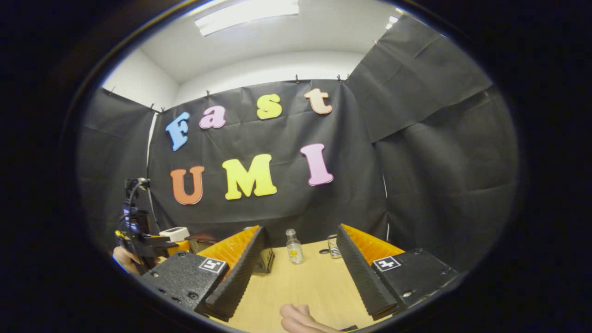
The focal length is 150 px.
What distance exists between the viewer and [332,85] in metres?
1.058

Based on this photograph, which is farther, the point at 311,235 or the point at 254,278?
the point at 311,235

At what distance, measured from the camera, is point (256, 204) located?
2.969ft

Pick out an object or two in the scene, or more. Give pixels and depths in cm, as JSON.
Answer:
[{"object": "oven", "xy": [264, 260], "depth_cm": 48.5}, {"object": "bottle", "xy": [294, 246], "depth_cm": 55.1}]

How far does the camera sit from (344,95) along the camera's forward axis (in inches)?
40.84

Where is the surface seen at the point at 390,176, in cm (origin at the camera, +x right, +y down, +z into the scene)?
(59.5, 4.8, 82.8)

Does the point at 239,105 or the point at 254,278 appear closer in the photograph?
the point at 254,278

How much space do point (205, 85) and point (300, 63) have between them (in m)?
1.252

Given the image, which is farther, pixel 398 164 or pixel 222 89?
pixel 222 89

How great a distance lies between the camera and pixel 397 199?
770mm

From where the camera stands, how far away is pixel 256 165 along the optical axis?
950 mm

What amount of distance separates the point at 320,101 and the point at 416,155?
0.792 m

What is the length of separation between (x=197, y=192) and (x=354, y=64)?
2.394 meters

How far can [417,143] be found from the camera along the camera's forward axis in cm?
57.3

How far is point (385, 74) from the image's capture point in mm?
617

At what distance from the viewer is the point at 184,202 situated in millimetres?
872

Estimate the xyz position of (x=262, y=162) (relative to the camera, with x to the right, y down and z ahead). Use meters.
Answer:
(-0.228, -0.057, 0.956)

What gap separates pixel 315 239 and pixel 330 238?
296mm
